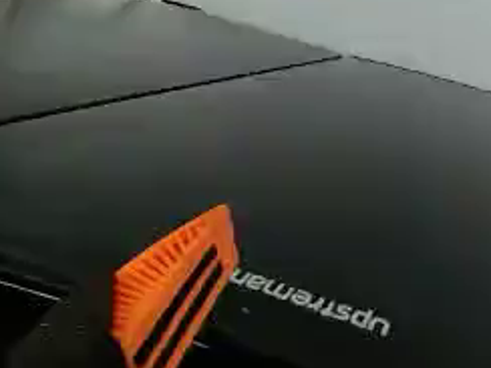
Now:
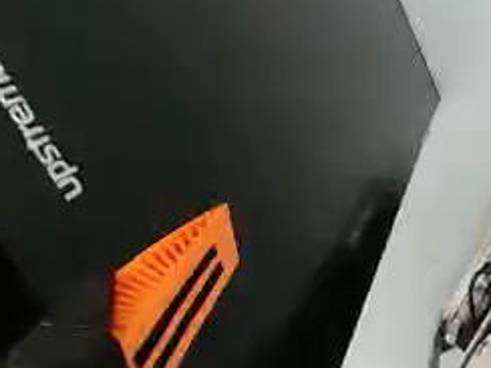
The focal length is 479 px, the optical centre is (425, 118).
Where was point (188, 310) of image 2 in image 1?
on the gripper
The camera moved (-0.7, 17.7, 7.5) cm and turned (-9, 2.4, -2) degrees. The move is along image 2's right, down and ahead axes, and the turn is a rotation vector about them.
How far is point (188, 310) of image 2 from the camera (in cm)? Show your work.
Match in image 1: it moves with the camera, so can't triangulate
Estimated depth ≈ 14.5 cm
